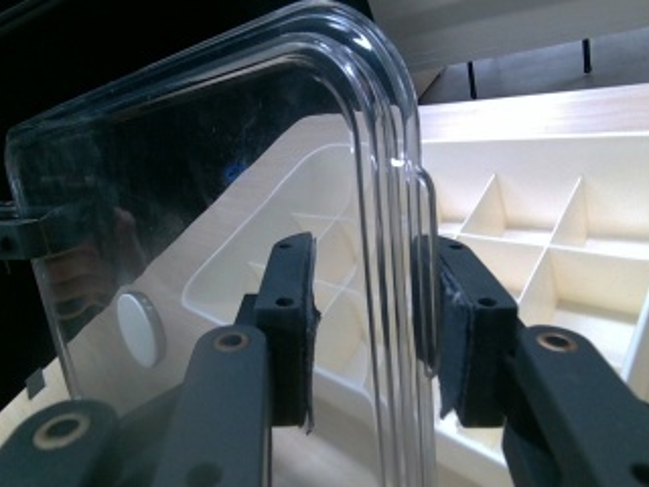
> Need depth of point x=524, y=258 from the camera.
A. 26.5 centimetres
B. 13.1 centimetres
A
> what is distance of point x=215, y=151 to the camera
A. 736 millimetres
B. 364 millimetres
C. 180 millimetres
C
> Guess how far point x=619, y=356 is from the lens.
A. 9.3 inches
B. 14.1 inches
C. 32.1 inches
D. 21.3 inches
A
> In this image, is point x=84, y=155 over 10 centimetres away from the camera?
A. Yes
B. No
A
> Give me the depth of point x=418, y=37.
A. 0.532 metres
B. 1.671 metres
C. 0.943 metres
B
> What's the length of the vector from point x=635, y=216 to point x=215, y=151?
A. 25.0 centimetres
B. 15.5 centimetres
A
